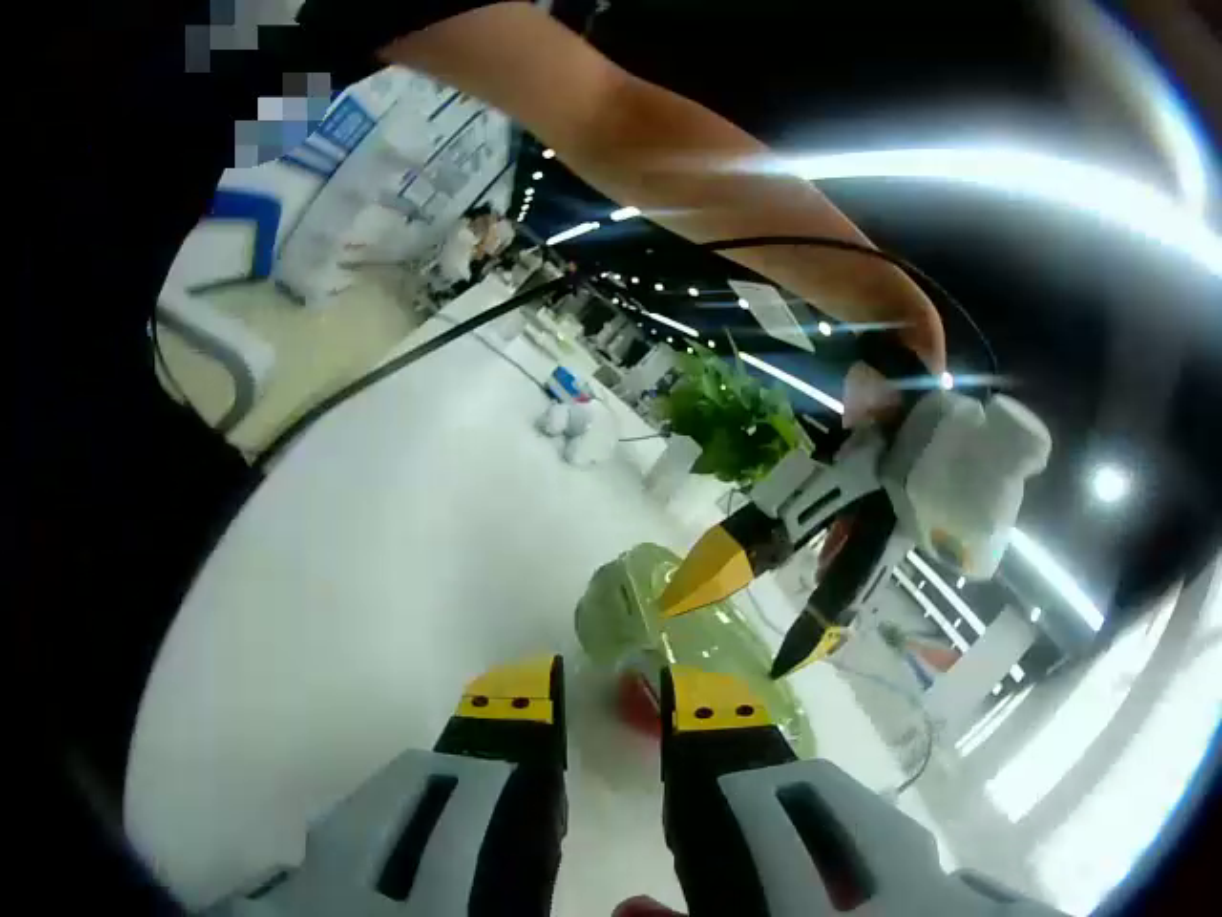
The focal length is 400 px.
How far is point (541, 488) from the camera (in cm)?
39.1
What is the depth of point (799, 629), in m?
0.23
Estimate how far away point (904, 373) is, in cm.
18.5
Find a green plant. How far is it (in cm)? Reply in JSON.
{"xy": [739, 419], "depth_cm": 66.3}
